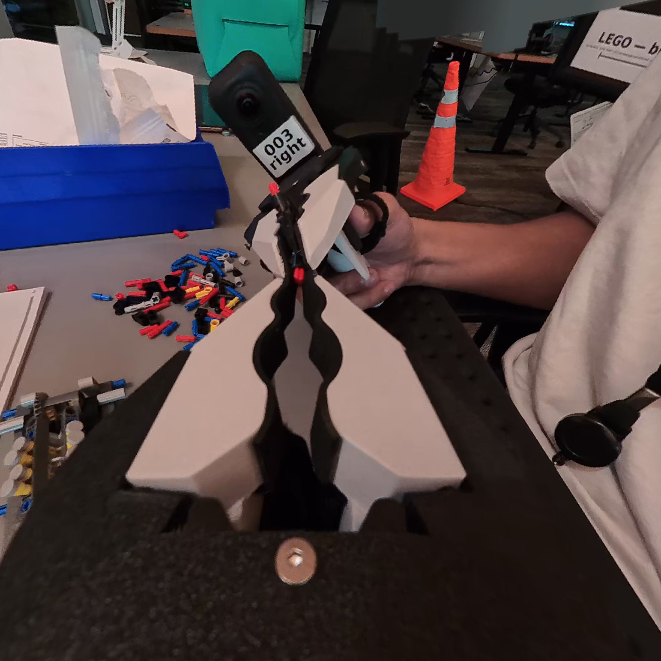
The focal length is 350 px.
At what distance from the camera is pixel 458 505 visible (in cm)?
6.4

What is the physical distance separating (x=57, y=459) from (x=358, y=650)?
20.7cm

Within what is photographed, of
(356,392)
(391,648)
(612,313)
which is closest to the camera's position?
(391,648)

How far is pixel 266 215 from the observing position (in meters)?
0.232

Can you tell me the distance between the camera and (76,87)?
250 millimetres

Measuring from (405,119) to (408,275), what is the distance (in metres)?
0.905

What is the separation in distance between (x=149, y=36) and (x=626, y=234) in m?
2.950

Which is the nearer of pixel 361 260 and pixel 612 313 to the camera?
pixel 361 260

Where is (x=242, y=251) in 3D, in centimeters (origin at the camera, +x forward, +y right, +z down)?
(38.5, -10.3, -9.2)

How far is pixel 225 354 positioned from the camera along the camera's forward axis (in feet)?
0.306

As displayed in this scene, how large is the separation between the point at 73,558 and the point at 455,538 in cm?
6.0

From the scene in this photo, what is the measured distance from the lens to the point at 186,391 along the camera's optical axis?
81 mm

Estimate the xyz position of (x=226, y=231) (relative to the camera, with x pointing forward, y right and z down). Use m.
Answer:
(0.411, -0.129, -0.123)

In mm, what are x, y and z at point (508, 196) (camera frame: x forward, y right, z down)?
(2453, 1201, -928)

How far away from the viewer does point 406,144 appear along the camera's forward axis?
304.4cm

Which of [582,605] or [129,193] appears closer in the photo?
[582,605]

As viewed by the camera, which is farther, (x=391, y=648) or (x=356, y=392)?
(x=356, y=392)

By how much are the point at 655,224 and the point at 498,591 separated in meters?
0.274

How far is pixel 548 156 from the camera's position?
3181 millimetres

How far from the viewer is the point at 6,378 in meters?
0.229

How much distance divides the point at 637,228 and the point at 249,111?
26.9 cm

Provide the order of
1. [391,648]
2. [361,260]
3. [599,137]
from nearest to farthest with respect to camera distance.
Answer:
[391,648]
[361,260]
[599,137]

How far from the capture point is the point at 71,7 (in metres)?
4.361
